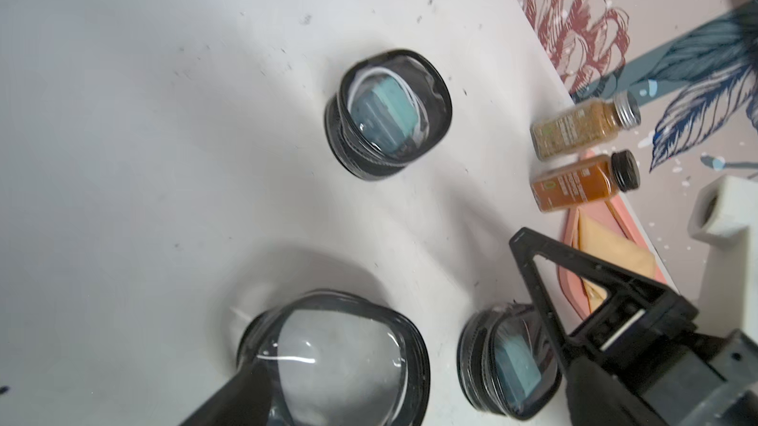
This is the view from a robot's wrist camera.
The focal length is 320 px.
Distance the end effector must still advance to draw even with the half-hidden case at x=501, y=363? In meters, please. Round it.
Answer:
0.11 m in the pointing direction.
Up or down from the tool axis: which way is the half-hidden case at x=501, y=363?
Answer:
Shift down.
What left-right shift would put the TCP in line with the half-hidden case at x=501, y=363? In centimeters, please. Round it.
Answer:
Maybe 7 cm to the right.
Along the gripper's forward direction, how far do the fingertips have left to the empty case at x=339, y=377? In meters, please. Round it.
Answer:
Roughly 0.07 m.
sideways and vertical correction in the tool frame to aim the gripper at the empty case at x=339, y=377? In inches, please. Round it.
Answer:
Shift 2 in to the left and 4 in down.
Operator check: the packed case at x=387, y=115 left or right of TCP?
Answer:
left
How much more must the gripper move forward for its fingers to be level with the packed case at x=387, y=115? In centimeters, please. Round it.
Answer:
Approximately 16 cm.
